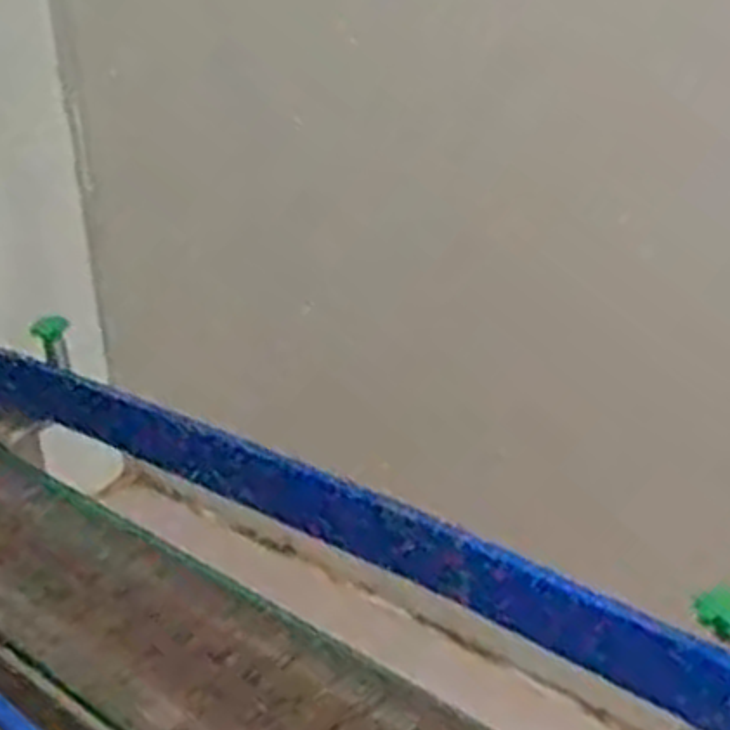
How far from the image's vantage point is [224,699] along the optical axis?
98.1 centimetres

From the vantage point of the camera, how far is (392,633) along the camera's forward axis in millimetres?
2466

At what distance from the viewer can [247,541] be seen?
2654 mm

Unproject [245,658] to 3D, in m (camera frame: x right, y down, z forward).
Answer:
(-0.090, 0.218, 1.011)

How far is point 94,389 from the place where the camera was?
1380mm

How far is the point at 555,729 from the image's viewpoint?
2.089 m

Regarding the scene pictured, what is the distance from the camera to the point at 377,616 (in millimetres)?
2509

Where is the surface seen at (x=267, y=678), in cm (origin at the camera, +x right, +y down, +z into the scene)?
(-7.1, 22.6, 98.2)

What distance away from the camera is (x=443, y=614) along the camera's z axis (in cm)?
238.2

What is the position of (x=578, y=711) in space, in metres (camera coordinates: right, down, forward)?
(0.312, 0.516, 2.070)

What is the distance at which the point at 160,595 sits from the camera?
3.695 ft

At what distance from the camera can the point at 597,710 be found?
2.062 m
